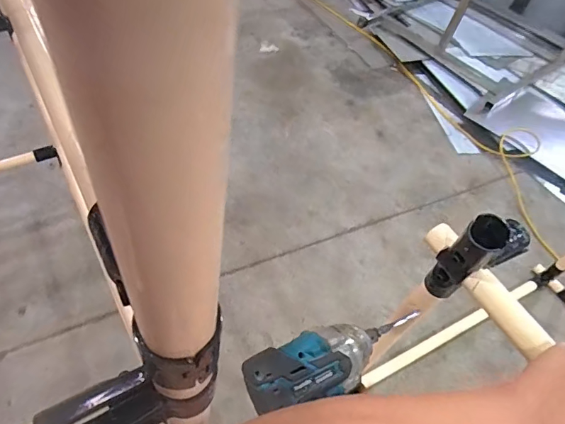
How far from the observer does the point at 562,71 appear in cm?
193.7

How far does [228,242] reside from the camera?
1146 mm

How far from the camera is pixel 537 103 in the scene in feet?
5.63

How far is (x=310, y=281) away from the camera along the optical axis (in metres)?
1.17

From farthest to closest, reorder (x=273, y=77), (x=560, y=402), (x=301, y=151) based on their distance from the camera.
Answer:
(x=273, y=77) > (x=301, y=151) > (x=560, y=402)

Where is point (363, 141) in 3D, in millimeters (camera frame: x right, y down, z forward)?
(288, -254, 1524)

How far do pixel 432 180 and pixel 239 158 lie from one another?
26.63 inches

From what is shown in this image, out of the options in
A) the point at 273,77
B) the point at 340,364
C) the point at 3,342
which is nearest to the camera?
the point at 340,364

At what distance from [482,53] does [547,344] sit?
1.90 meters

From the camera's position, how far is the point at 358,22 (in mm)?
1861

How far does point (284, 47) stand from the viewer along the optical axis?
6.055 feet

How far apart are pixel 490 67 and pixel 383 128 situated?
61.6 centimetres

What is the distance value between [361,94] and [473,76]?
468 mm

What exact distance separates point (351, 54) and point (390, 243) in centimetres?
92.5

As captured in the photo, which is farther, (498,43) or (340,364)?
(498,43)

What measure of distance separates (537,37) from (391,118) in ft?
2.99

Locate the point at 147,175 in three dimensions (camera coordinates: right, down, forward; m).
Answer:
(-0.024, -0.007, 0.073)

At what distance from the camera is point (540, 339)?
14.62 inches

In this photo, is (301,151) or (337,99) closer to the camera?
(301,151)

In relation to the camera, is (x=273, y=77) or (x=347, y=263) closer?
(x=347, y=263)

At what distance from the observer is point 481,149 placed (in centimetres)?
156.7

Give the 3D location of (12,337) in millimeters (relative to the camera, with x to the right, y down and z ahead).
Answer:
(-652, 304, 948)

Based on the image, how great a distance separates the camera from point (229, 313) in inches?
41.06
